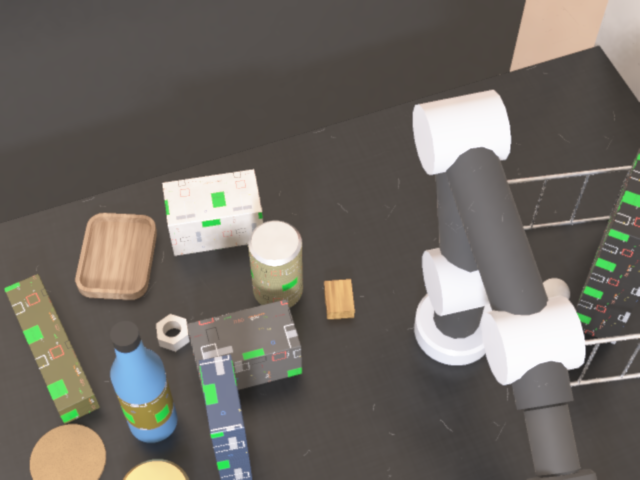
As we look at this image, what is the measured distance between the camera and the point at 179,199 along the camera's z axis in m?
1.390

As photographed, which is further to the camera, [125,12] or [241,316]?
[125,12]

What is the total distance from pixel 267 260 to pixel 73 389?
0.932ft

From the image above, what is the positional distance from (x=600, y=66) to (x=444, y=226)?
57.1 centimetres

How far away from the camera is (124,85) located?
168.2 cm

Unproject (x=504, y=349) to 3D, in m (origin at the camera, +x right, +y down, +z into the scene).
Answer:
(0.190, 0.113, 1.080)

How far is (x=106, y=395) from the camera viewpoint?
1319mm

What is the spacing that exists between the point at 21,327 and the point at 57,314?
0.065 meters

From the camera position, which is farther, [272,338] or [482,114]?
[272,338]

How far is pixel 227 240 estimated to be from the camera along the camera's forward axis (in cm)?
142.3

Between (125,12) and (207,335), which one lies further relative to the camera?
(125,12)

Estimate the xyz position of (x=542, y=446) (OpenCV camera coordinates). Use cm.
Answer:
(23.0, 21.3, 108.4)

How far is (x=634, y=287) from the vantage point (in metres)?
1.244

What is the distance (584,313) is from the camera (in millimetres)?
1333

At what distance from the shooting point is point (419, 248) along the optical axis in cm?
143.8

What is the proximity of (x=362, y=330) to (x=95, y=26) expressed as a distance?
0.614 m

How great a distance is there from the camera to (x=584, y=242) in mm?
1443
